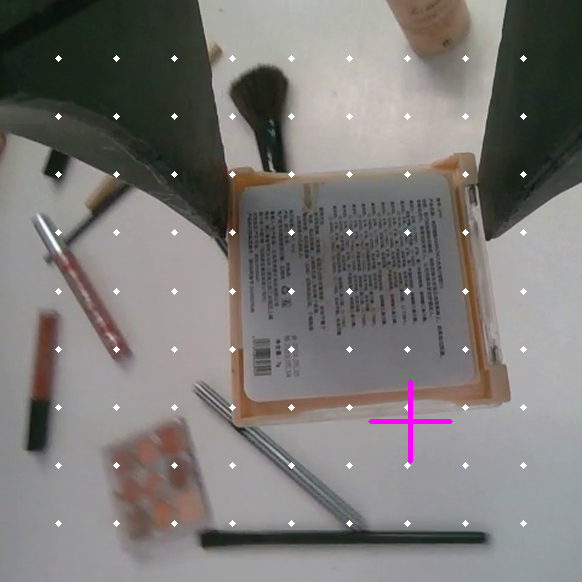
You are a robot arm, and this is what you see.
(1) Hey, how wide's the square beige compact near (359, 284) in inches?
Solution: 2.5 inches
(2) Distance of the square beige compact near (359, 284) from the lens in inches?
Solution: 5.0 inches
